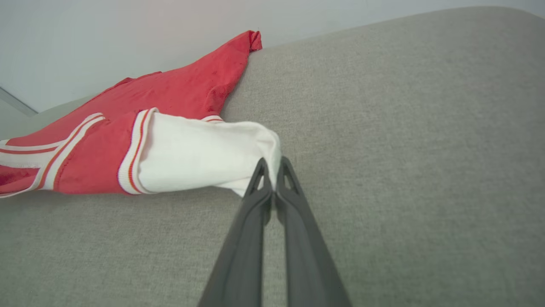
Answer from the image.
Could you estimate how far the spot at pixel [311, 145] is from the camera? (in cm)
18.0
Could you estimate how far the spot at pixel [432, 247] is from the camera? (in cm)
11.9
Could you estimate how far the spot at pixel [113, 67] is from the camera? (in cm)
58.4
